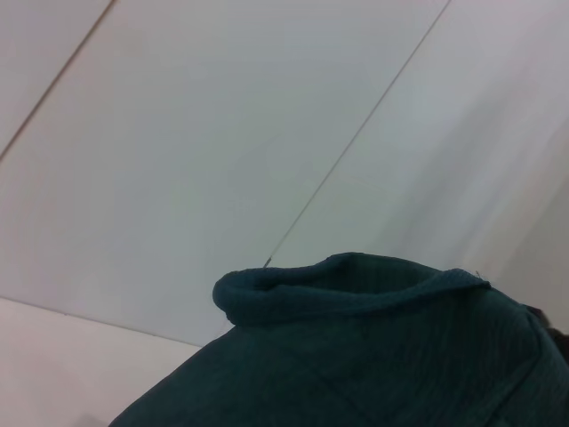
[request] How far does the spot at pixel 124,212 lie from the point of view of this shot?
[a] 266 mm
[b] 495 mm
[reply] [b] 495 mm
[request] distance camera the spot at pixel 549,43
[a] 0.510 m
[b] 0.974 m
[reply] [b] 0.974 m
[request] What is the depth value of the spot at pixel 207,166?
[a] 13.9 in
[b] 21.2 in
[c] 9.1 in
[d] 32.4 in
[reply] [b] 21.2 in
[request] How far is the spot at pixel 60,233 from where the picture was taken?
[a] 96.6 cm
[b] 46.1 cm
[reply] [b] 46.1 cm
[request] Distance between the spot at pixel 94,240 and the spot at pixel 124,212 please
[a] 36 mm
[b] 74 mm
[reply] [a] 36 mm
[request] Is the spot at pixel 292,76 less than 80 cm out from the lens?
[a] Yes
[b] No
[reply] [a] Yes
